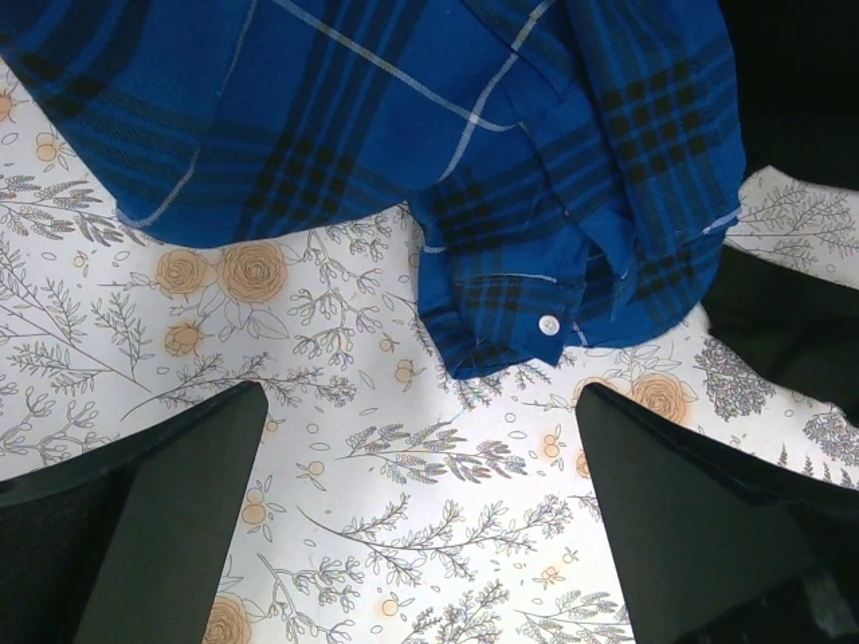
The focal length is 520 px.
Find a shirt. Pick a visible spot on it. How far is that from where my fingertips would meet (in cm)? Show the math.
Where the fingertips would meet: at (419, 394), depth ≈ 14.9 cm
Shirt: at (556, 137), depth ≈ 22.8 cm
Ahead = object depth - fingertip depth = 22.8 - 14.9 = 7.9 cm
Right of the fingertips ≈ 5.8 cm
Down from the fingertips ≈ -10.3 cm
Total distance = √(ahead² + right² + down²) = √(7.9² + 5.8² + (-10.3)²) = 14.2 cm
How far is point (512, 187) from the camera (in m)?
0.252
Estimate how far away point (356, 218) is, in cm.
24.8
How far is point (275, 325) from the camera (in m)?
0.303
